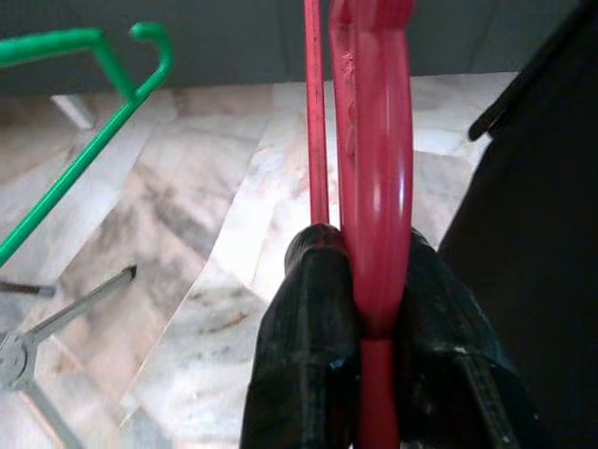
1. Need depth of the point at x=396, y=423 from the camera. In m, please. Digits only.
0.062
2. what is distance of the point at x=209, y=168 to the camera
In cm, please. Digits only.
103.1
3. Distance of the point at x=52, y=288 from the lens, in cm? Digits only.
91.6
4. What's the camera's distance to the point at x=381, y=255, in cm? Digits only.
5.9
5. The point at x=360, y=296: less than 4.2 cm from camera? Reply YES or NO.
NO.
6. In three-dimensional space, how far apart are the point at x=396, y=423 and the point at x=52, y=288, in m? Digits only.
1.064
